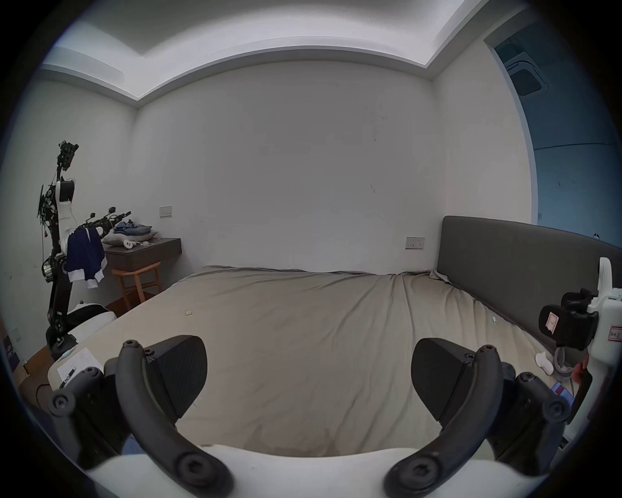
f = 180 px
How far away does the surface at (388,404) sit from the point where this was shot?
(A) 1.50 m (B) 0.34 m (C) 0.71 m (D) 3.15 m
B
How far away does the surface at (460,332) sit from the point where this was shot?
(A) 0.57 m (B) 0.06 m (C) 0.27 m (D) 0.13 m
A
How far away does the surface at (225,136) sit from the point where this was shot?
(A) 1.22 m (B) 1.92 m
A
